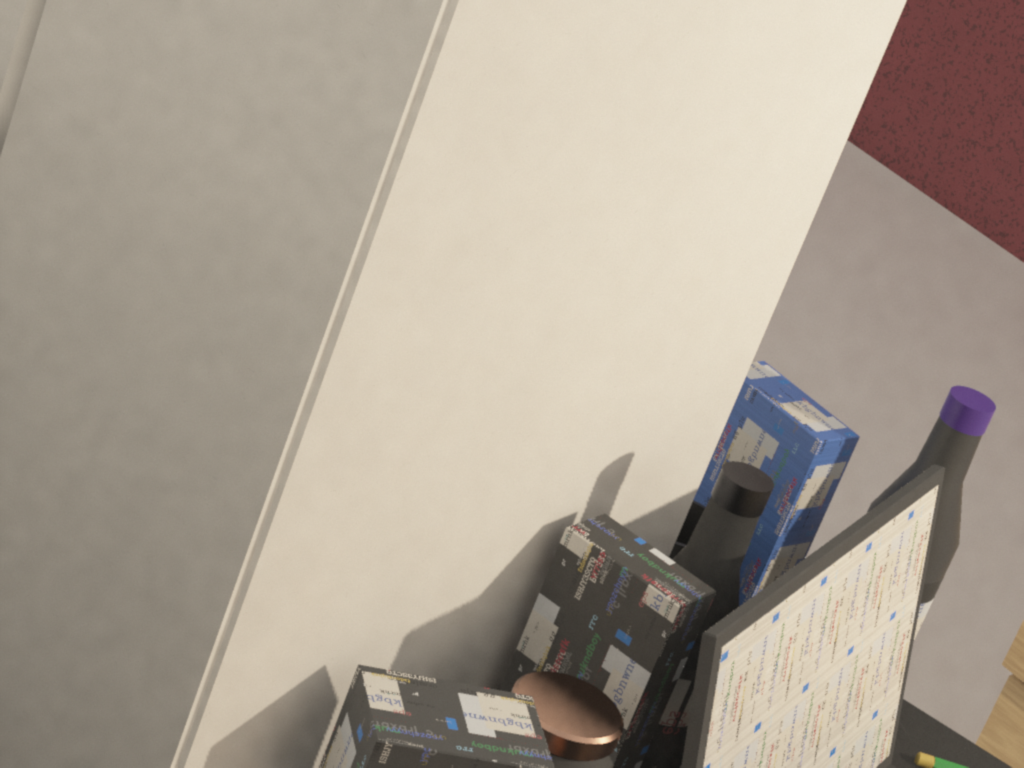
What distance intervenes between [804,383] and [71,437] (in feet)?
8.977

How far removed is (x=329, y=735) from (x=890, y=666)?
1.387ft

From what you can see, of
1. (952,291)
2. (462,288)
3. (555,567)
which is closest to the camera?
(462,288)

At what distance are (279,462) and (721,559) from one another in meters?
0.377

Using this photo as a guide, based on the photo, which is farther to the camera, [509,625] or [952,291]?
[952,291]

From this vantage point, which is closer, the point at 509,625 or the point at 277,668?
the point at 277,668

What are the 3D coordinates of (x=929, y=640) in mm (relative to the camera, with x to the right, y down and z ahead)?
(486, 299, 3609)

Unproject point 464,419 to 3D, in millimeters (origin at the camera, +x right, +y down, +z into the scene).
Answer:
(-23, 17, 1509)

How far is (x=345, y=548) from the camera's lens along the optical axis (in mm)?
1478

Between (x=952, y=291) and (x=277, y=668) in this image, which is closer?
(x=277, y=668)

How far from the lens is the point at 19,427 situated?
1.471m

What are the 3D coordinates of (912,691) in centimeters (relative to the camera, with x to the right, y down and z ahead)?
(45.1, 34.6, 348.8)

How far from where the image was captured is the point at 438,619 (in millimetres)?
1612

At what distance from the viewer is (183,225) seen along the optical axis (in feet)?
4.559

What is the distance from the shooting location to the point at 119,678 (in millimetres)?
1467

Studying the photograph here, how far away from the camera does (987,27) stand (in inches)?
189.26

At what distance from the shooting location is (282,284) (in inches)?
53.72

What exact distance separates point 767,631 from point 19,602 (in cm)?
40.1

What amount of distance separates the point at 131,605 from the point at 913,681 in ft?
7.100

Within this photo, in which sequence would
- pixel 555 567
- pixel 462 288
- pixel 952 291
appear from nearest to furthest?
pixel 462 288
pixel 555 567
pixel 952 291

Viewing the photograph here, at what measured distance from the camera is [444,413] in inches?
58.56

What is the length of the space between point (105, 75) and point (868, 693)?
0.667 metres

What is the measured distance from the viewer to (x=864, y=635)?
1792mm
